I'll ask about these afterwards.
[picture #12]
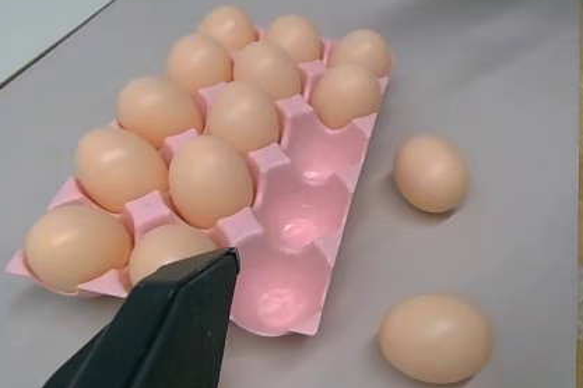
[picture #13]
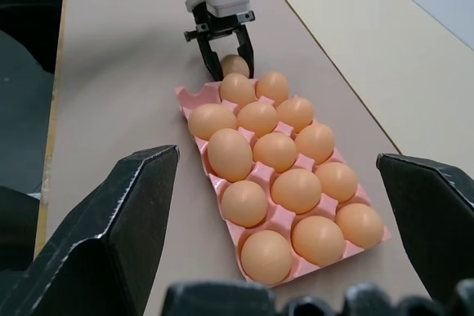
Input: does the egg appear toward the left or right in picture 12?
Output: right
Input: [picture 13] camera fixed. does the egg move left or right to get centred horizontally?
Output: left
